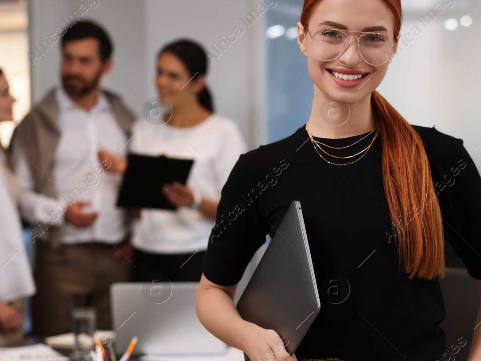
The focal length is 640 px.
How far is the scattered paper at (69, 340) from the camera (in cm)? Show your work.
Opposite edges: (46, 344), (115, 335)
Physical size ~ 26.0 cm
Size in pixels = sqrt((115 - 46)**2 + (344 - 335)**2) = 70 px
Depth = focal length * physical size / size in pixels = 640 * 26.0 / 70 = 237.7 cm
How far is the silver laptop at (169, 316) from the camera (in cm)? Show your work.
Opposite edges: (115, 345), (226, 345)
Physical size ~ 37.1 cm
Size in pixels = 226 - 115 = 111 px
Depth = focal length * physical size / size in pixels = 640 * 37.1 / 111 = 213.9 cm
